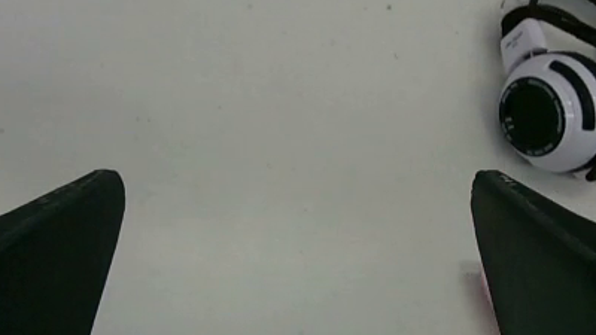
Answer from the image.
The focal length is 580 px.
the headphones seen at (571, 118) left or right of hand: right
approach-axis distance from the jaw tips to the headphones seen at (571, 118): 19 centimeters
